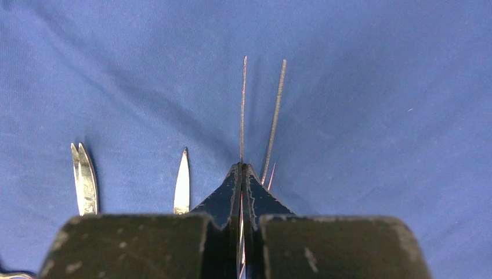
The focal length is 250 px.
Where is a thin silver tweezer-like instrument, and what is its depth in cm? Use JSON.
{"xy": [86, 185], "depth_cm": 16.4}
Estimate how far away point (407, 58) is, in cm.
15.3
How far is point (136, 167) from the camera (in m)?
0.16
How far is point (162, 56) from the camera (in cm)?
14.3
